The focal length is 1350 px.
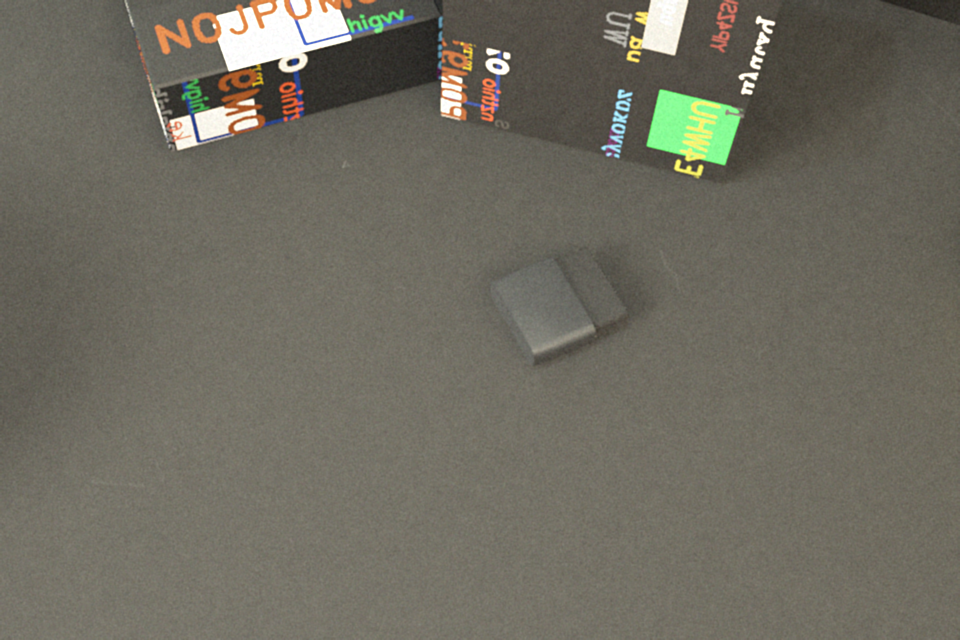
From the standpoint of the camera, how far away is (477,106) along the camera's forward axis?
1.309 feet

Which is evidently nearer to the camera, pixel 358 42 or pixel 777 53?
pixel 358 42

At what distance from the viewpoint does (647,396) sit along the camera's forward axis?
1.194 ft

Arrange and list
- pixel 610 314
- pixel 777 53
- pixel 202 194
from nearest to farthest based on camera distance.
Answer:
pixel 610 314 < pixel 202 194 < pixel 777 53

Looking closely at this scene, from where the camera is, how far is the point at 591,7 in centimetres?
35.1

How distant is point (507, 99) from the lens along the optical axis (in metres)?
0.392

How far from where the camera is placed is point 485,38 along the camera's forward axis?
372 mm

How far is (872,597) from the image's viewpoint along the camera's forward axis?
0.338m

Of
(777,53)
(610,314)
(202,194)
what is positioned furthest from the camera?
(777,53)

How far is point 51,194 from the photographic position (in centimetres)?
38.9

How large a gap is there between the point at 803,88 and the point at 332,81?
14.5cm

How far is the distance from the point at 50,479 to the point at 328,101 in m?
0.137

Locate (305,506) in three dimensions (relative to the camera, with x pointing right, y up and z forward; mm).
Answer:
(-45, -48, 345)

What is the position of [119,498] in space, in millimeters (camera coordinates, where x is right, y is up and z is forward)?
(-92, -46, 345)

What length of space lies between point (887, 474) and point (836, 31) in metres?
0.152

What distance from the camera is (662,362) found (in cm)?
36.9

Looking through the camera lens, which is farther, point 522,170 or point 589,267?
point 522,170

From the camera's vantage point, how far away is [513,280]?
1.215ft

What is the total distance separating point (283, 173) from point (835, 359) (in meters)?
0.166

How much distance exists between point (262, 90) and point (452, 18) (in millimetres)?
61

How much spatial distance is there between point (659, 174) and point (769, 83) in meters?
0.051

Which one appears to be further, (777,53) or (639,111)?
(777,53)

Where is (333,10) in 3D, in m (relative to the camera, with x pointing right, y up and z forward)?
(-0.042, 0.089, 0.388)
